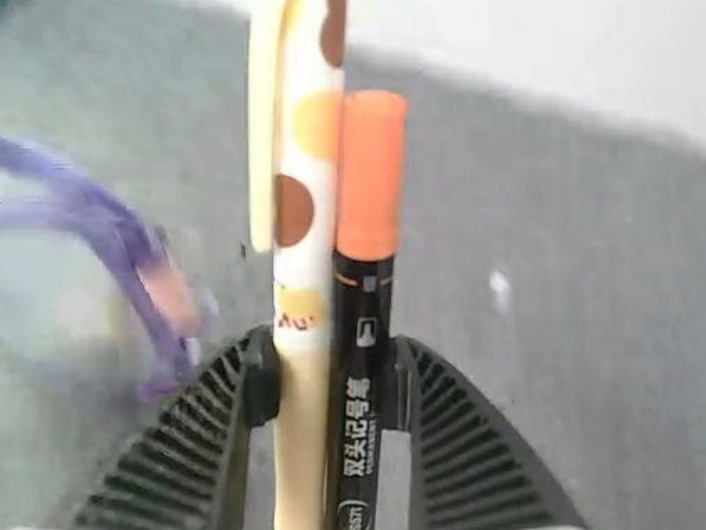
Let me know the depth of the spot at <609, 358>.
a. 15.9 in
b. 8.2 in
a. 15.9 in
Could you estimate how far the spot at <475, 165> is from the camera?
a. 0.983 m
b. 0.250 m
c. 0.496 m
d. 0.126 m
c. 0.496 m
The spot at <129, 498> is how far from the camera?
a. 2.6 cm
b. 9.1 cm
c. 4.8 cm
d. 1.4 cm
b. 9.1 cm
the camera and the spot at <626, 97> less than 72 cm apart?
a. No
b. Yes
b. Yes
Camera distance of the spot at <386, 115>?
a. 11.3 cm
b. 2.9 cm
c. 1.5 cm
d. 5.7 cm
a. 11.3 cm
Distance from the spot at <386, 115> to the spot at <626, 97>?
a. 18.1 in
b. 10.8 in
a. 18.1 in
